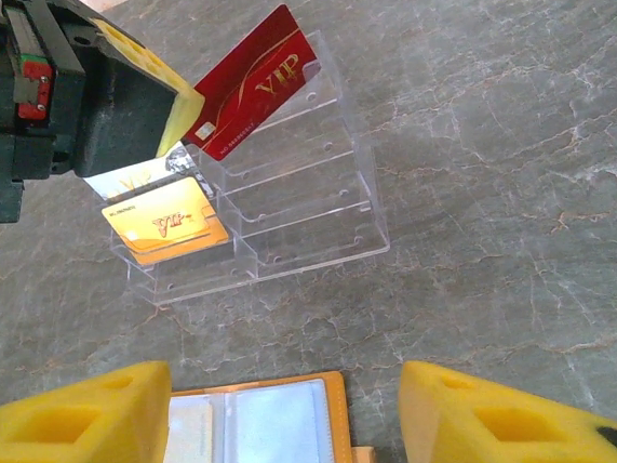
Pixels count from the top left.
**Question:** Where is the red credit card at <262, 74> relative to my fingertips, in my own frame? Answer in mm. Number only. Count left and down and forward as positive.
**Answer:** 12, -45, 172

